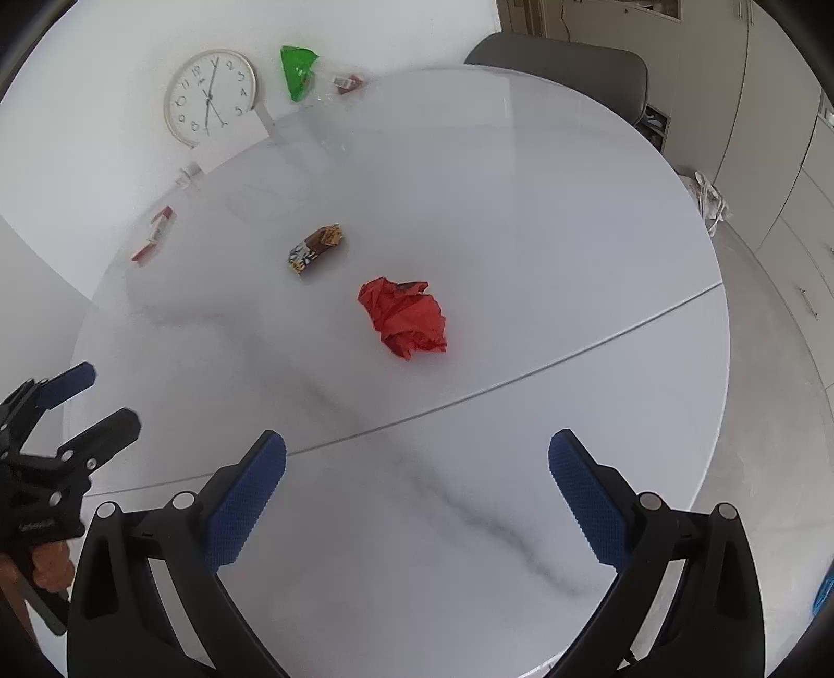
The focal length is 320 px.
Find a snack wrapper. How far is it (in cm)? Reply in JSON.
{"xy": [315, 249], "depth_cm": 29.9}
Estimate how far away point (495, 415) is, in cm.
20.9
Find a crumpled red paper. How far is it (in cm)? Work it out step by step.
Position in the image: (405, 322)
Edge pixels: (384, 277), (426, 352)
Span in the image = √((426 − 384)² + (352 − 277)²) = 86 px
Actual span ≈ 6.0 cm
Depth = focal length × actual span ÷ span in the image = 320 × 6.0 ÷ 86 = 22.3 cm
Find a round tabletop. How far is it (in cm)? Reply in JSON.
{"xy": [521, 172], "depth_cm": 31.3}
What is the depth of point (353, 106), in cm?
52.7
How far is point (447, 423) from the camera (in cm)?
21.4
